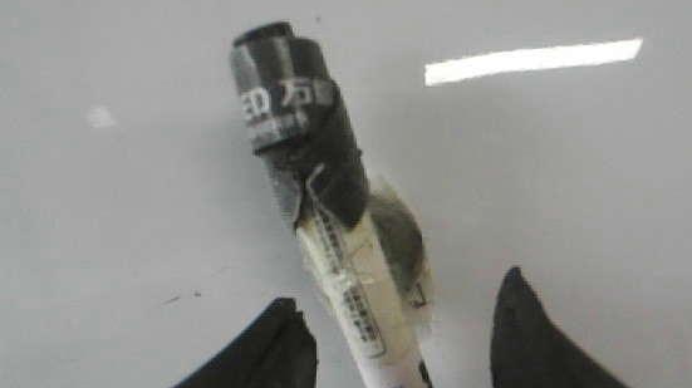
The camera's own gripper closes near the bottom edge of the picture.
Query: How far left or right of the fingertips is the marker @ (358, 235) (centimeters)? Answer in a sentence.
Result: I need to move sideways to line up with the marker @ (358, 235), and the move is 0.9 centimeters left.
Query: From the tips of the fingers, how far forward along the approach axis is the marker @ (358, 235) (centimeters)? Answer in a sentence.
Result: Along where the gripper points, the separation between its tips and the marker @ (358, 235) is 2.3 centimeters.
